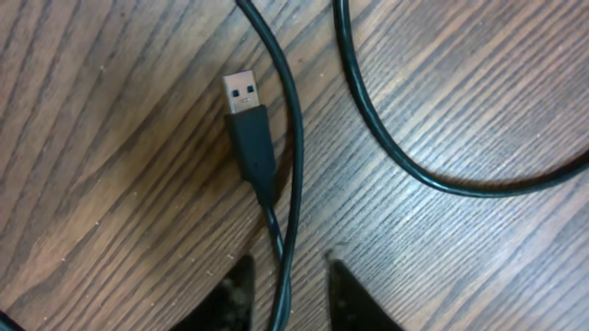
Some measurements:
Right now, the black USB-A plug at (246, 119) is 2.1 in from the gripper tips.
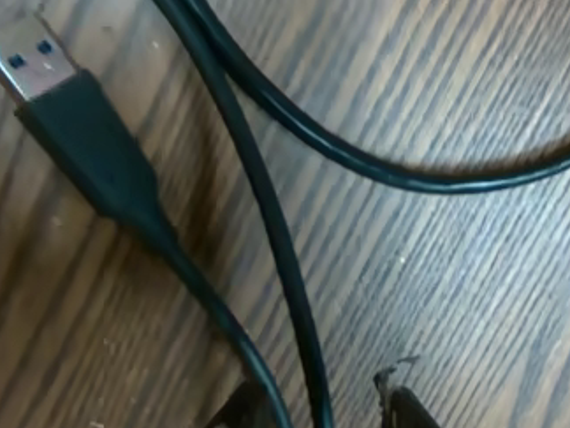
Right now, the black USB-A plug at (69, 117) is 2.8 in from the gripper tips.
